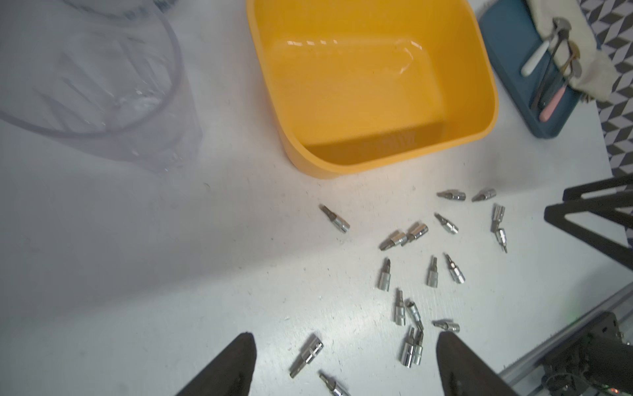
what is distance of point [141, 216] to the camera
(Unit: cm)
Roughly 18.3 cm.
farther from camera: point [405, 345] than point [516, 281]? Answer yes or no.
No.
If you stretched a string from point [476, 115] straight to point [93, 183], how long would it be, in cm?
Roughly 39.0 cm.
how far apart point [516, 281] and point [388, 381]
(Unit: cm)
Roughly 24.2 cm.
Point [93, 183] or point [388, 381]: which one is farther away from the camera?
Point [388, 381].
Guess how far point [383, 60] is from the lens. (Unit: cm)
Roughly 29.0 cm.
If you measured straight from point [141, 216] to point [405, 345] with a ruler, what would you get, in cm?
Roughly 28.8 cm.
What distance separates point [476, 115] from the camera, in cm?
Roughly 27.1 cm.
